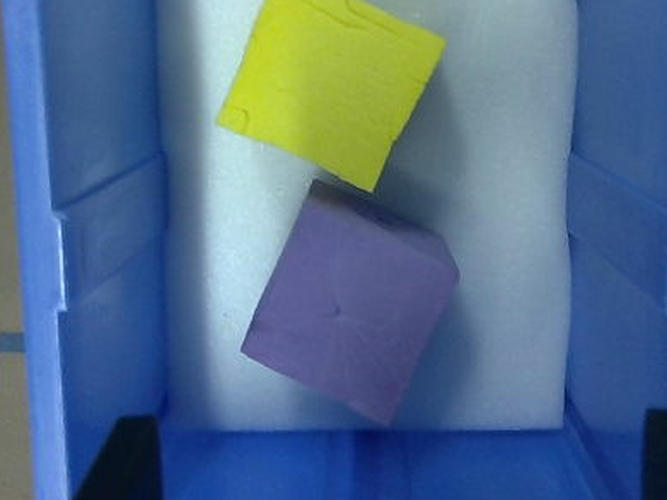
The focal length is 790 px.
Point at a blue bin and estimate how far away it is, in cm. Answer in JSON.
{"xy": [75, 166], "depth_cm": 24.8}
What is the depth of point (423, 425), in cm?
34.2
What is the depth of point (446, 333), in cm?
33.7
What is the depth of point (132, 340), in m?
0.297
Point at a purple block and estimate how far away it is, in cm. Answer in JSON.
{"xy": [352, 302], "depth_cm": 27.4}
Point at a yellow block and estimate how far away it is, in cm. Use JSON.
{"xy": [331, 74], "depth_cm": 26.6}
